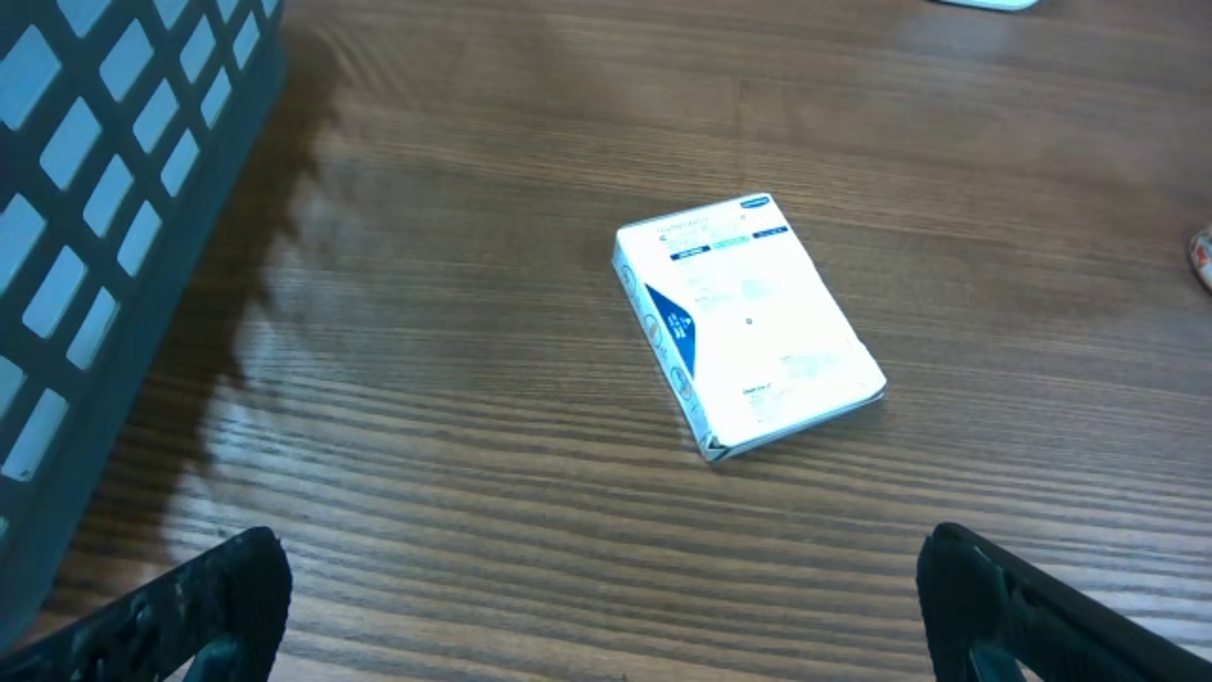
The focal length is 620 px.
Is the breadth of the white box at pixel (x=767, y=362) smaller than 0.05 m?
no
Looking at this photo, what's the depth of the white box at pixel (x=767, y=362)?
Maybe 0.249 m.
